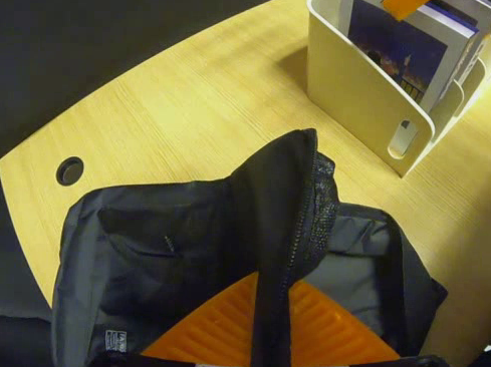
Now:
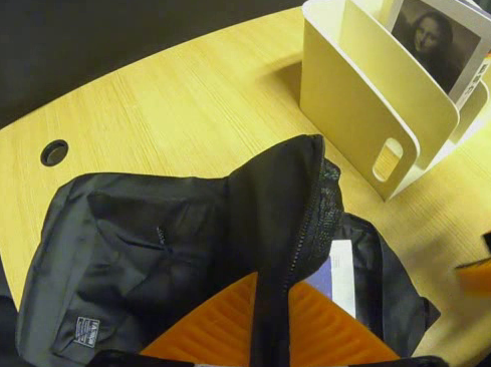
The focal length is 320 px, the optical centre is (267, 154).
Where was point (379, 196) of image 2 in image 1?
[395, 173]
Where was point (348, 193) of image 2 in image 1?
[365, 174]
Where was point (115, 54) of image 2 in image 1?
[114, 62]
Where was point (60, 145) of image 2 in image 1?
[74, 162]
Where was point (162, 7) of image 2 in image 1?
[156, 10]
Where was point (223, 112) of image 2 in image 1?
[234, 109]
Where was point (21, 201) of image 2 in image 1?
[44, 222]
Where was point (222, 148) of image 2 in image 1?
[239, 144]
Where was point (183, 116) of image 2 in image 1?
[195, 117]
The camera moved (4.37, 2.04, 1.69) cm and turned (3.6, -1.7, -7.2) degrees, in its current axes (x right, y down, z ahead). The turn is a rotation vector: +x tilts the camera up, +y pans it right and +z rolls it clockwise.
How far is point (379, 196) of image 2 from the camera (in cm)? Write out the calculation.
Match in image 1: (395, 173)
Lens distortion: too large to triangulate
Depth by eye ~ 43.9 cm
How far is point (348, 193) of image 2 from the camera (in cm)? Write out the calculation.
Match in image 1: (365, 174)
Lens distortion: too large to triangulate
Depth by eye ~ 44.3 cm
